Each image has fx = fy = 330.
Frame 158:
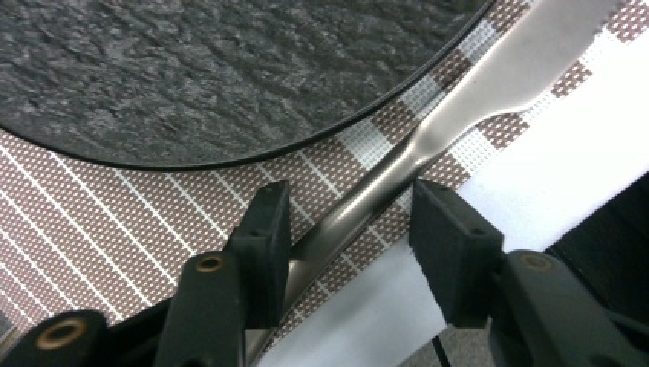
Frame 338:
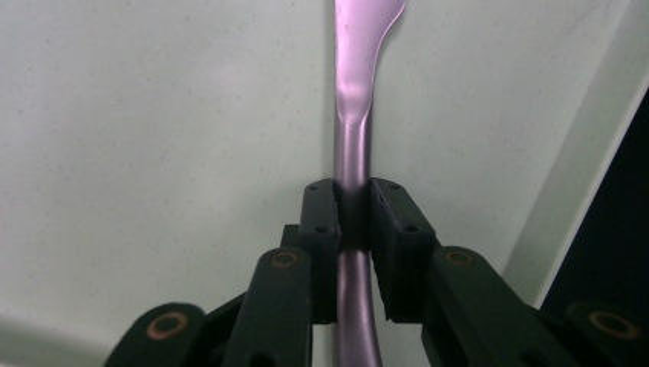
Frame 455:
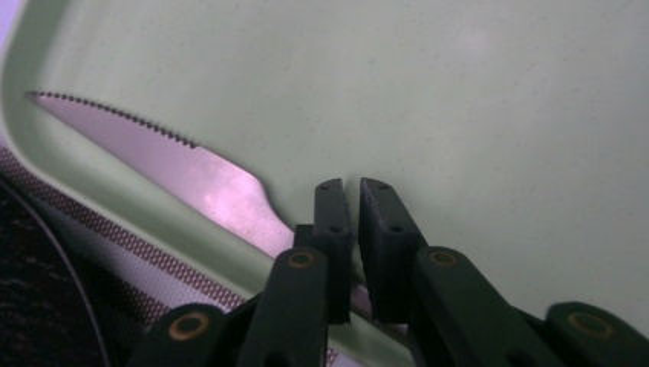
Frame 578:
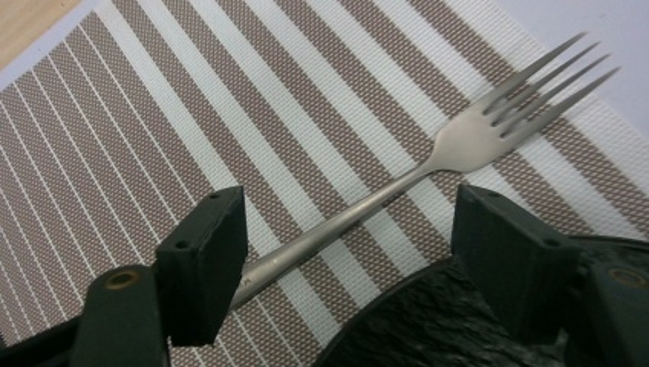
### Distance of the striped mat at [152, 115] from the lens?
17.0 centimetres

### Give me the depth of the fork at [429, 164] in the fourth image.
13.7 centimetres

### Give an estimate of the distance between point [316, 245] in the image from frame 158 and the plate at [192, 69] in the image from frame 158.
6.2 centimetres

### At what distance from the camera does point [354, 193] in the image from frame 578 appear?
14.4 centimetres

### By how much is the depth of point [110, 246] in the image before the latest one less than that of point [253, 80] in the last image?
3.8 centimetres

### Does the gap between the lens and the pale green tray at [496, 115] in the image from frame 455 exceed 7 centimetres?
yes

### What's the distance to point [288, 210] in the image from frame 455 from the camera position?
11.2 centimetres

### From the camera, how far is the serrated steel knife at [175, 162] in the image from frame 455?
11.7 centimetres

